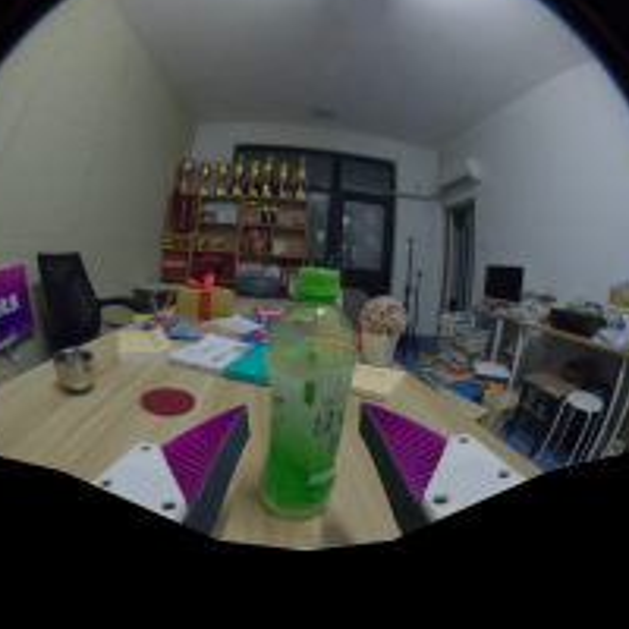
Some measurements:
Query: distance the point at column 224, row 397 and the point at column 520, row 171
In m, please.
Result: Close to 2.91 metres.
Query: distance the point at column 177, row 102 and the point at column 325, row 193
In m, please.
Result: Close to 2.31 metres.
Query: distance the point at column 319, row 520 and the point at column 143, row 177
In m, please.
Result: Close to 2.99 metres.
